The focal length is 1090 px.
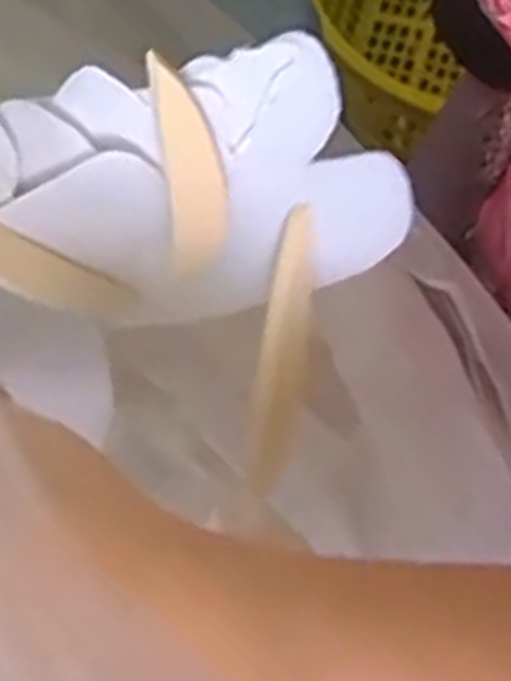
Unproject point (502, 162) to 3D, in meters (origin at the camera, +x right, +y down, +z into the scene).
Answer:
(0.121, -0.087, 0.519)

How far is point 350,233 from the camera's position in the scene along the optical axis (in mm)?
258

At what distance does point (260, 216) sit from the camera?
0.26 meters

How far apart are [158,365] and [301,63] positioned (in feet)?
0.46

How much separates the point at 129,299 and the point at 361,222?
0.07 m

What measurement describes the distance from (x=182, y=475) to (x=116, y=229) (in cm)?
11.0

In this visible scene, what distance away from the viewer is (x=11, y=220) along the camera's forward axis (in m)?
0.26

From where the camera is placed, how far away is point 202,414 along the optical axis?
1.125 ft

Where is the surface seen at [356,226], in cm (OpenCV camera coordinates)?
(2.4, -2.7, 25.6)

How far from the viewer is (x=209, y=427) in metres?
0.34

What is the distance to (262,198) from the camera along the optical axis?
0.26 m

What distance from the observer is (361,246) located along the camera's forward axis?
0.852 feet

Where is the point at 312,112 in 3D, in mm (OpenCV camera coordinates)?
(12, -51, 238)

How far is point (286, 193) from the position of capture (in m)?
0.26

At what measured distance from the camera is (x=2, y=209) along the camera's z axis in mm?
260
